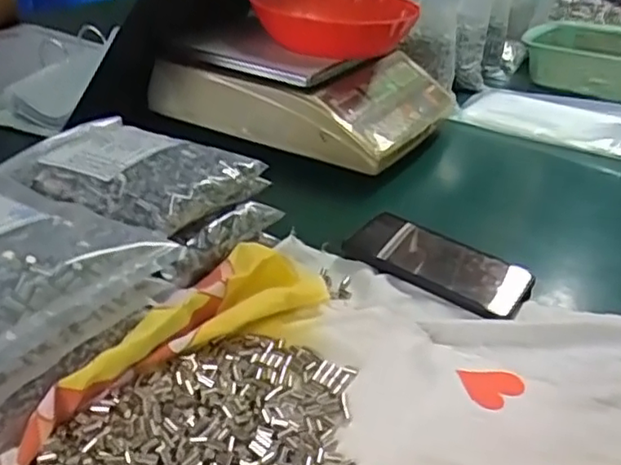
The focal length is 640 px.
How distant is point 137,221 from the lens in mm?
458

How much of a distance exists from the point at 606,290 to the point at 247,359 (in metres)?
0.326

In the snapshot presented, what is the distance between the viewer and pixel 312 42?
2.610 feet

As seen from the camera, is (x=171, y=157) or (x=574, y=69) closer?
(x=171, y=157)

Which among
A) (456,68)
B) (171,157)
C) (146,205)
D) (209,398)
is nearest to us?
(209,398)

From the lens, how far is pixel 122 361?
40.1cm

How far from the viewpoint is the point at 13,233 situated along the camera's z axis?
0.395 m

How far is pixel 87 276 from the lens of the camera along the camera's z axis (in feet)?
1.266

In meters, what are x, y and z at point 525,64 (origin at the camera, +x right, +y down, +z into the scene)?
(0.371, -0.290, 1.084)

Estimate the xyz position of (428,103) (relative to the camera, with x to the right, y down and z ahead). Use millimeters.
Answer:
(154, -169, 827)

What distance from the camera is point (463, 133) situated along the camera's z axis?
2.904ft

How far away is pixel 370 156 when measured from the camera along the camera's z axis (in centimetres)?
70.0

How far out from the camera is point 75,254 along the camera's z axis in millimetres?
391

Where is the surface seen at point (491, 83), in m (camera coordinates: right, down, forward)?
(0.314, -0.258, 1.092)

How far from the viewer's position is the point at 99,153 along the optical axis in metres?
0.504

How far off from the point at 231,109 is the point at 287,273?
315mm

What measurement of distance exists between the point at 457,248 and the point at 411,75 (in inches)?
13.85

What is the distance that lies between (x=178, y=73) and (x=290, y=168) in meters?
0.170

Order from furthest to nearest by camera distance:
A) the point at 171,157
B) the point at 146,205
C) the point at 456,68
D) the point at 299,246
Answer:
1. the point at 456,68
2. the point at 299,246
3. the point at 171,157
4. the point at 146,205

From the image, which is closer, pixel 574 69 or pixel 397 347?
pixel 397 347

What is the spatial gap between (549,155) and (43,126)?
64.8 cm

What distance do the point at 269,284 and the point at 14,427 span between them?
0.201 metres

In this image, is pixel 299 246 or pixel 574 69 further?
pixel 574 69
